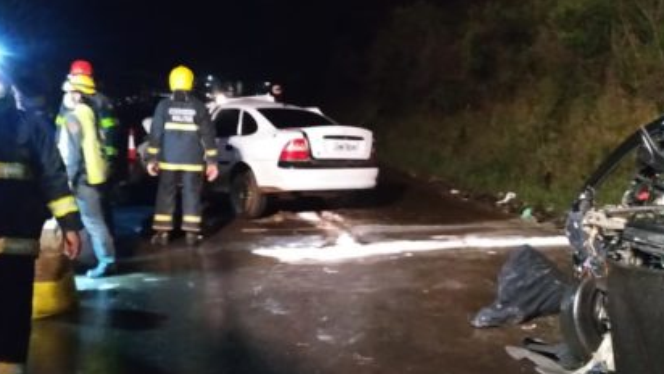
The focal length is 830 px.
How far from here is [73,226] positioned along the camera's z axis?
4.62m

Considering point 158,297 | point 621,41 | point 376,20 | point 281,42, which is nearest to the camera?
point 158,297

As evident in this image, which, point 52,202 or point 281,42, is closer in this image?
point 52,202

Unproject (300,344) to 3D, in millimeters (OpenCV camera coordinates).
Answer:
(-217, 1091, 5759)

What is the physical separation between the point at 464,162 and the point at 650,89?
12.8 ft

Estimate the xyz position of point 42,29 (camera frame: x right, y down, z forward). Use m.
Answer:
(-20.82, -11.30, 61.39)

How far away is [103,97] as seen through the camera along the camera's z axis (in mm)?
8429

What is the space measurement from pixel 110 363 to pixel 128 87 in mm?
19990

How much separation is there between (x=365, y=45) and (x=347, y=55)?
70 centimetres

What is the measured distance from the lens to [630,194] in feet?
17.8

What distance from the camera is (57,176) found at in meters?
4.67

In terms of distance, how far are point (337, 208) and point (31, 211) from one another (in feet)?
25.0

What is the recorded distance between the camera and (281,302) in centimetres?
684

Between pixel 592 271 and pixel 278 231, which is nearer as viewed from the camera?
pixel 592 271

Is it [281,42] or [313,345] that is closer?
[313,345]

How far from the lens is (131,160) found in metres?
12.5

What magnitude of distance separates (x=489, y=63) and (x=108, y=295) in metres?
11.6

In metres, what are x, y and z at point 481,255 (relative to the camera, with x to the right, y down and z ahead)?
(1.53, 0.70, 8.46)

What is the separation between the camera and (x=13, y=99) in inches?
183

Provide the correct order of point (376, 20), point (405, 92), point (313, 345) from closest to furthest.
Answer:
point (313, 345) → point (405, 92) → point (376, 20)

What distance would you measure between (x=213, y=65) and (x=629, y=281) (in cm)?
4088

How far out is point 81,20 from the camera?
59.9 metres

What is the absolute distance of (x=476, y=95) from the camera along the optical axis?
17.1 m
